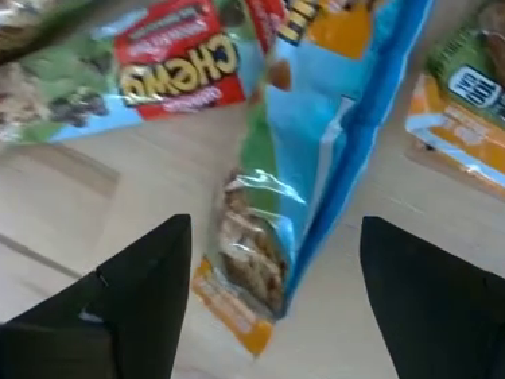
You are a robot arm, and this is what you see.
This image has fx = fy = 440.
The slim blue-wrapped granola bar located at <294, 202> lies ahead of the gripper tips, along the gripper axis, by 0.009 m.
Aiming the tool tip at the slim blue-wrapped granola bar located at <294, 202> without moving forward requires 0.005 m to the right and 0.004 m up.
